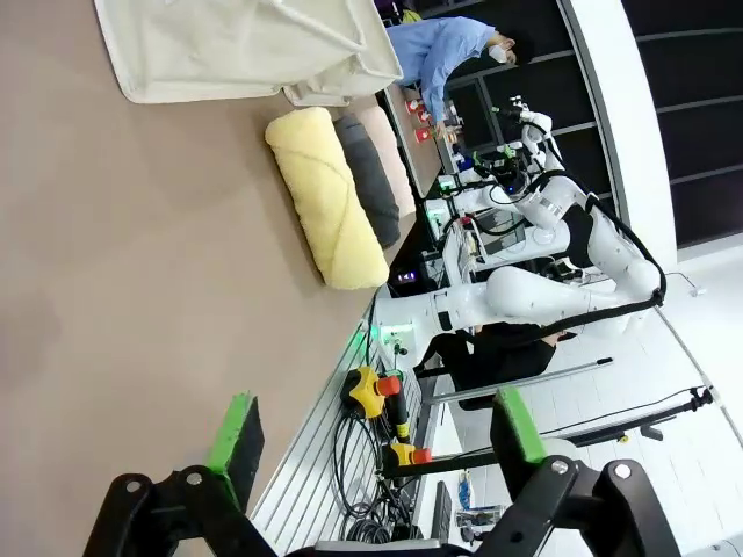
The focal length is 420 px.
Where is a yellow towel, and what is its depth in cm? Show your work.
Location: (327, 197)
Edge pixels: (291, 112), (360, 288)
Span in the image = √((360 − 291)² + (288 − 112)²) = 189 px
True span ≈ 21.6 cm
Depth = focal length × true span ÷ span in the image = 420 × 21.6 ÷ 189 = 48.0 cm
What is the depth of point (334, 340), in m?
0.507
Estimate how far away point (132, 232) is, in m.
0.256
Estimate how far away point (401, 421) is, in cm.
94.0
